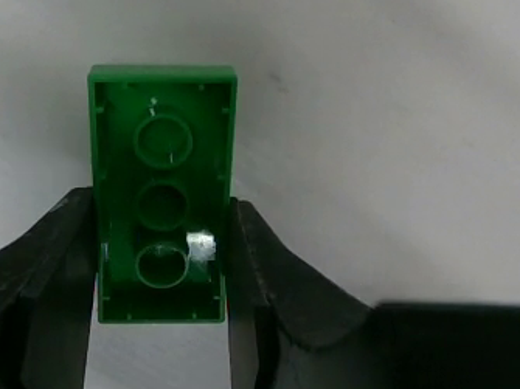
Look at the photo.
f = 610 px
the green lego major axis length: 2.5 inches
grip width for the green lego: 1.2 inches
